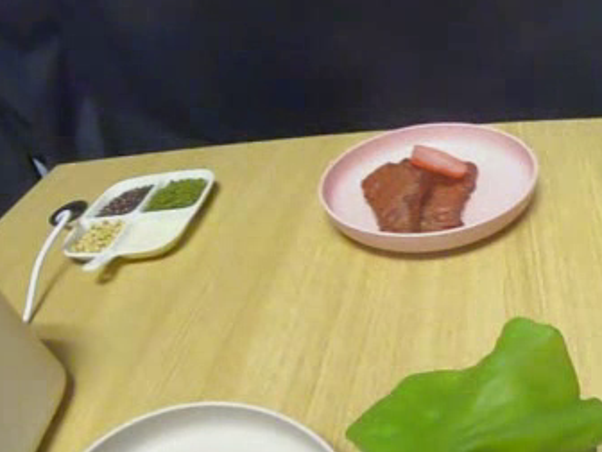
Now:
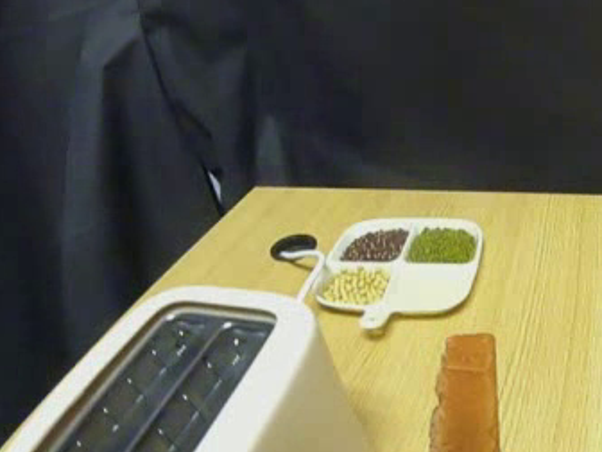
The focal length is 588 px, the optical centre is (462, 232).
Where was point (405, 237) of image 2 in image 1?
[150, 191]
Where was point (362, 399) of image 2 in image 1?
[66, 332]
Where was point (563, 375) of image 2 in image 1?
[240, 304]
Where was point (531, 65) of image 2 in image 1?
[280, 19]
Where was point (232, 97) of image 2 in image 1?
[48, 86]
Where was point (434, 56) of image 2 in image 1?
[197, 23]
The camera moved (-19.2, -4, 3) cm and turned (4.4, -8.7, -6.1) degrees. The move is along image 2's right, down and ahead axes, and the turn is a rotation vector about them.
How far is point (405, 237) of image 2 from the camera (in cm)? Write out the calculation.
Match in image 1: (150, 191)
Lens distortion: too large to triangulate
Estimated depth ≈ 60.6 cm
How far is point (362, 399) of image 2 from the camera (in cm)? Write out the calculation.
Match in image 1: (66, 332)
Lens distortion: too large to triangulate
Estimated depth ≈ 42.5 cm
